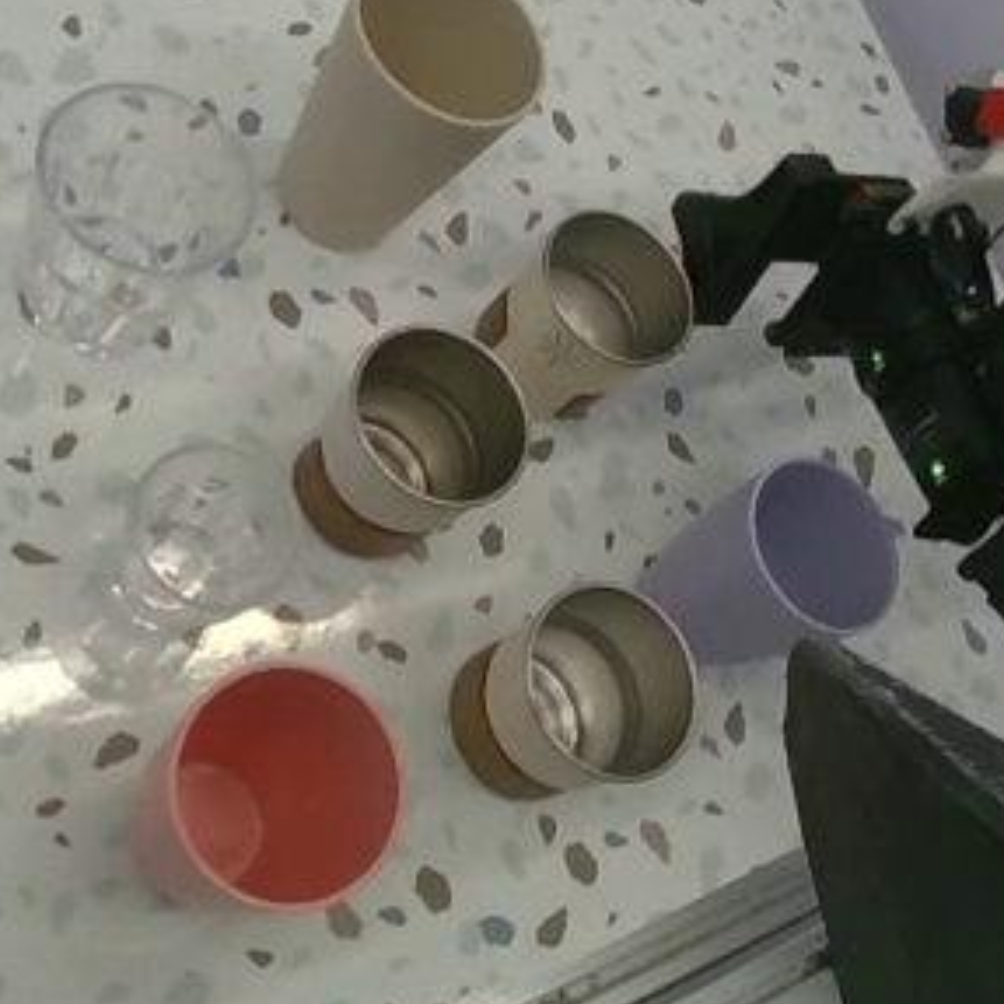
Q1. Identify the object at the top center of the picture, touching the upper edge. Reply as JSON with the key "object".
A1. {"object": "beige cup"}

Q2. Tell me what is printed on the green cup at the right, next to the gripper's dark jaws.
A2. The cup at the right near the jaws is purple, not green, and no print is visible on it.

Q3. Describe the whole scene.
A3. Several empty cups stand on a pale, speckled terrazzo-style surface. Some are plastic in different colors, some are clear, and some have shiny metal interiors with brown bases. Dark parts of a gripper reach in from the right side.

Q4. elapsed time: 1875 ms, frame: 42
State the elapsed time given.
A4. 1875 ms

Q5. How wide must the gripper open to fit around the coral-red cup @ (274, 785)? Give it in cm. Answer in JSON.
A5. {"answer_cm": 8}

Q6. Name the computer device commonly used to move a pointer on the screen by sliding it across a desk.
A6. A mouse

